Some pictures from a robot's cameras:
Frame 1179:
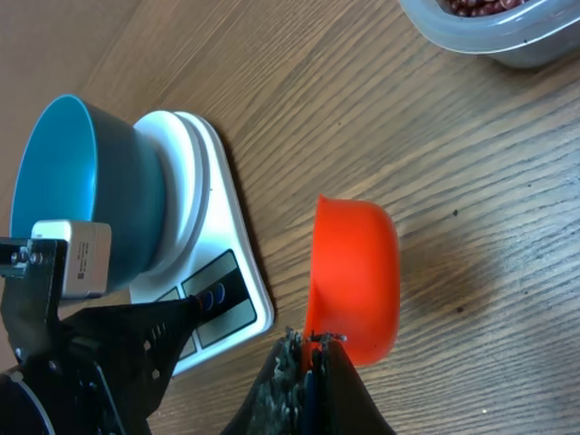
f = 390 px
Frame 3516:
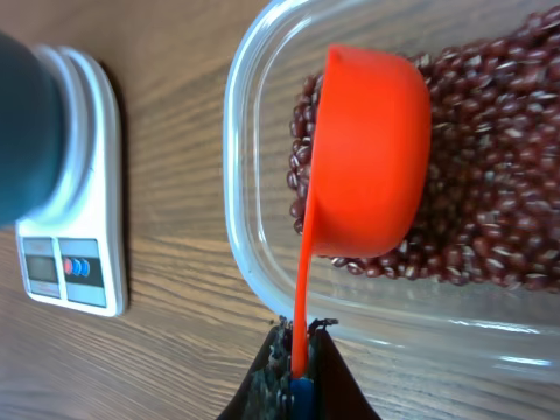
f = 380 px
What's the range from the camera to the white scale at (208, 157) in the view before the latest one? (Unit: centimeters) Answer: 31.9 centimetres.
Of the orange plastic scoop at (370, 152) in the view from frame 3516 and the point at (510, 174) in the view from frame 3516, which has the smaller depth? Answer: The orange plastic scoop at (370, 152) in the view from frame 3516.
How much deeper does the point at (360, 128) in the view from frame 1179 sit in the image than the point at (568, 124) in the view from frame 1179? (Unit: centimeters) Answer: 7.8 centimetres.
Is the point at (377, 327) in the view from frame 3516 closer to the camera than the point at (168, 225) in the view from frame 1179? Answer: Yes.
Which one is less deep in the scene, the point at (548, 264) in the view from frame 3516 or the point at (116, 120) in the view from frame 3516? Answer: The point at (548, 264) in the view from frame 3516.
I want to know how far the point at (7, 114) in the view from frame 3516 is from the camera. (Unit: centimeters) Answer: 24.7 centimetres.
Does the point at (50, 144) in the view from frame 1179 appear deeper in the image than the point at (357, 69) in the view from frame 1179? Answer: Yes.
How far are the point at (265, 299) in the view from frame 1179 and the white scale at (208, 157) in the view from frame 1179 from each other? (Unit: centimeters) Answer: 12.2 centimetres.
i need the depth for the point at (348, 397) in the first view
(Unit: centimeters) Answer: 6.5 centimetres.
